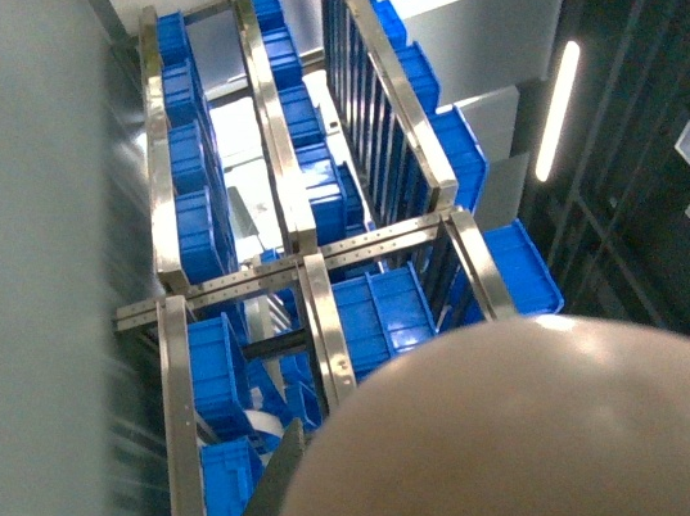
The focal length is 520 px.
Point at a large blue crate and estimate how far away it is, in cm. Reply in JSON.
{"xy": [386, 315], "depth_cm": 183.9}
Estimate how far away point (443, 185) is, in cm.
195.6
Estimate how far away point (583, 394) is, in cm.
6.5
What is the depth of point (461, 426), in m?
0.067
